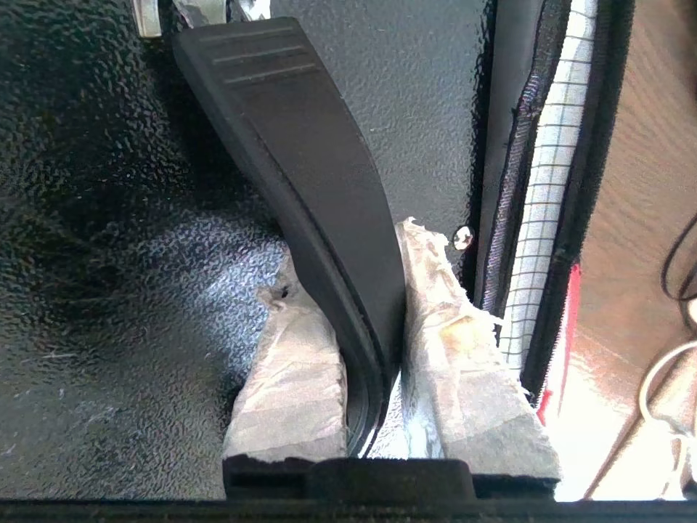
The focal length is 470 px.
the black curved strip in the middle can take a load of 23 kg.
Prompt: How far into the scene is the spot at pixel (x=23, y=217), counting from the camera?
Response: roughly 20.6 centimetres

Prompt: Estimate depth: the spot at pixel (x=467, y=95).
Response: roughly 33.4 centimetres

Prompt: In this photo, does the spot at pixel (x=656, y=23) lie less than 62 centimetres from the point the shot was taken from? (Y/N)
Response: Y

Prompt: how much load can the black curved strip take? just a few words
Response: 23 kg

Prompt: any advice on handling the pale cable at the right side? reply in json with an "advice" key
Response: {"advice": "lift it gently and avoid yanking or kinking it"}

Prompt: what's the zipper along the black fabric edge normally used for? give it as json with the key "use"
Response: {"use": "opening and closing the fabric item"}

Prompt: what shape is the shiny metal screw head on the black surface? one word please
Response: round

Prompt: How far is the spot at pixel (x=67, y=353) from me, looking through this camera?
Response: roughly 24.0 centimetres

